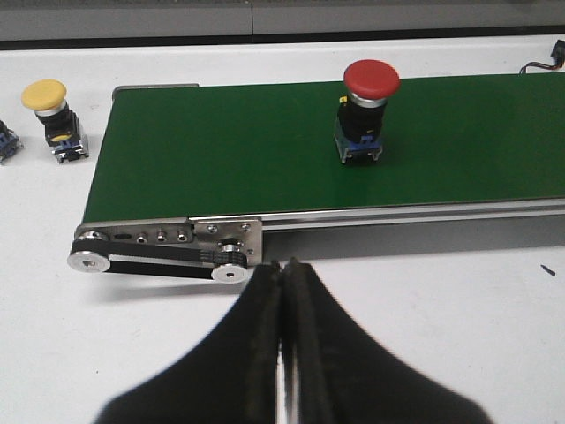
From this view, does the red button at pixel (373, 79) appear narrower than 1.6 centimeters? Return a boolean.
False

Considering the gripper fingers open to 2 centimeters, is the yellow button at pixel (44, 94) narrow enough to fit between them? Return a boolean.
False

Looking at this image, is the red button at pixel (373, 79) placed to the right or the left of the yellow button at pixel (44, 94)?
Right

